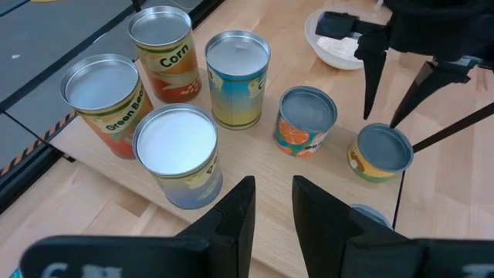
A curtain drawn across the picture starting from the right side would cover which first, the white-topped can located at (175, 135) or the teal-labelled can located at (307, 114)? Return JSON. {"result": "the teal-labelled can"}
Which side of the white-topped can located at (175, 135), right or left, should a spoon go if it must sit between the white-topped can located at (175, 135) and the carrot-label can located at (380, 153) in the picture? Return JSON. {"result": "right"}
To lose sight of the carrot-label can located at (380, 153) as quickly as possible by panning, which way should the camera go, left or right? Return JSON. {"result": "left"}
